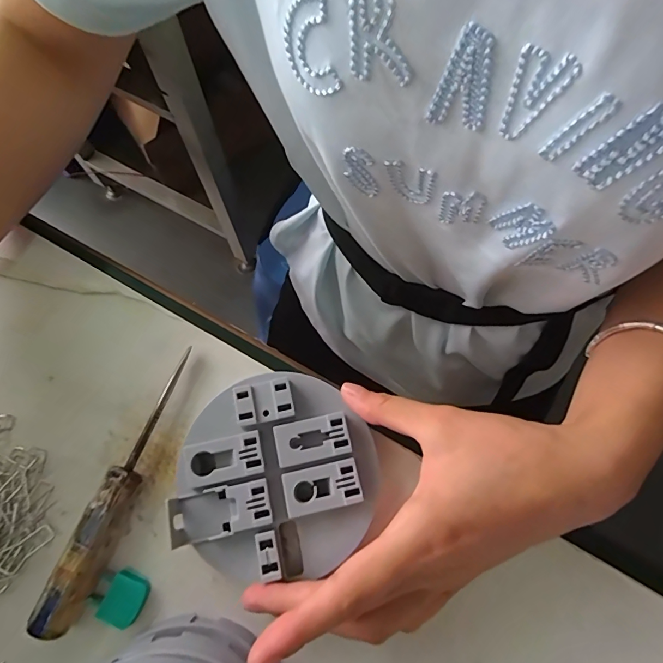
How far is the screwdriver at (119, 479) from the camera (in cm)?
22.1
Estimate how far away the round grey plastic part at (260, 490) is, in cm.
21.6
